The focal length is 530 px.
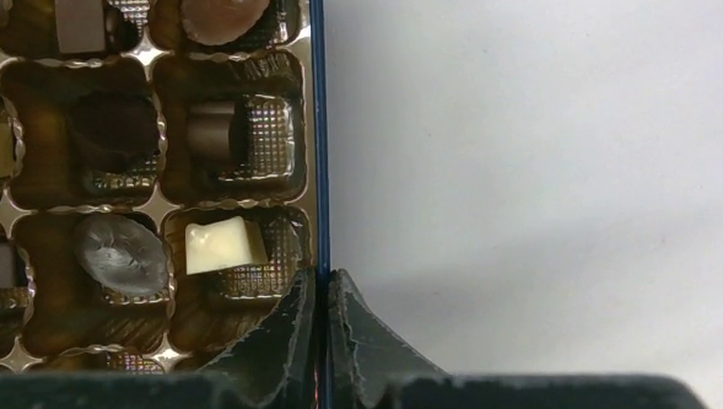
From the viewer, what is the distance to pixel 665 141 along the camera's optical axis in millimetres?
223

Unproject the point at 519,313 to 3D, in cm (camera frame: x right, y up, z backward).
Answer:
(6.4, -4.4, -21.8)

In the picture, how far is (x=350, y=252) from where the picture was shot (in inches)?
8.20

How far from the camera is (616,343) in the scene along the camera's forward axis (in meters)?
0.224

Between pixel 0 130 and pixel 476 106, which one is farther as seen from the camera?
pixel 476 106

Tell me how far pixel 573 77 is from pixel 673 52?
43mm

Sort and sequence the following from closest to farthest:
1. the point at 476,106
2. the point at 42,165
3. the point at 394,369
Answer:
the point at 394,369
the point at 42,165
the point at 476,106

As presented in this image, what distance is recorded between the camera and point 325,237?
14.5 cm

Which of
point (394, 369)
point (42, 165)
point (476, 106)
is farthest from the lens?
point (476, 106)

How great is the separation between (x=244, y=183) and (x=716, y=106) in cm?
19.2

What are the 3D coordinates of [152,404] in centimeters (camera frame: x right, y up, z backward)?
(-1.3, -1.3, -3.2)

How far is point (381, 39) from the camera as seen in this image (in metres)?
0.206

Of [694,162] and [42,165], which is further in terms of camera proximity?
[694,162]

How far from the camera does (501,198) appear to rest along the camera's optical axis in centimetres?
21.5

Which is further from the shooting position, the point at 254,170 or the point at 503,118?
the point at 503,118

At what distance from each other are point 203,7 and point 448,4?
3.82 inches

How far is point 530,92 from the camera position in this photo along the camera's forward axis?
0.704 ft

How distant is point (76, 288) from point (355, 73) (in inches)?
4.94

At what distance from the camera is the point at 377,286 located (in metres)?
0.210

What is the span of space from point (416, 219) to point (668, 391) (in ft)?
0.576

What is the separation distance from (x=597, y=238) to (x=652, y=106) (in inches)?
2.27

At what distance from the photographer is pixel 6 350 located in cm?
15.6

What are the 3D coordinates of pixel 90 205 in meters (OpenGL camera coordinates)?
(-0.086, 0.000, -0.161)
